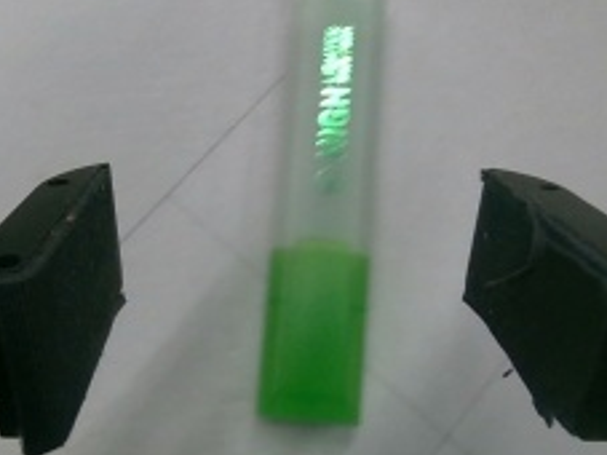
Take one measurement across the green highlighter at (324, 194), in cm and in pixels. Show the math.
Real size ≈ 2.5 cm
Edge pixels: (276, 191), (372, 198)
Size in pixels = √((372 − 276)² + (198 − 191)²) = 96 px
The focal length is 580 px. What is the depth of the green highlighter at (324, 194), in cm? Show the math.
Depth = focal length × real size / size in pixels = 580 × 2.5 / 96 = 15.1 cm
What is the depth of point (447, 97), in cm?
15.8
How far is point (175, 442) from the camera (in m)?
0.14
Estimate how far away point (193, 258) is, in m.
0.15
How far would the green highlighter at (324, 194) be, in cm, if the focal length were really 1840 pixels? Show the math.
Depth = focal length × real size / size in pixels = 1840 × 2.5 / 96 = 47.9 cm
